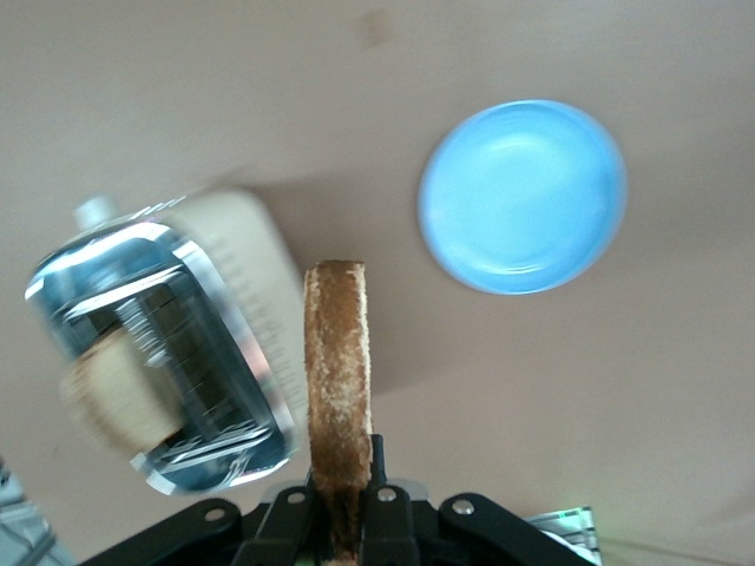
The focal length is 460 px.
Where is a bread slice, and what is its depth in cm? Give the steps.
Position in the image: (336, 335)
Opposite edges: (309, 411), (369, 409)
Size in pixels = √((369 - 309)² + (411 - 409)²) = 60 px
Actual size ≈ 1.6 cm
Depth = focal length × actual size / size in pixels = 460 × 1.6 / 60 = 12.3 cm
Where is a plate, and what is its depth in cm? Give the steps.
Position in the image: (523, 191)
Opposite edges: (522, 100), (522, 293)
Size in pixels = 293 - 100 = 193 px
Actual size ≈ 19.8 cm
Depth = focal length × actual size / size in pixels = 460 × 19.8 / 193 = 47.2 cm
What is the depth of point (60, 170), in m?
0.501
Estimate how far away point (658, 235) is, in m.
0.493
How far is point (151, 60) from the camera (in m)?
0.459
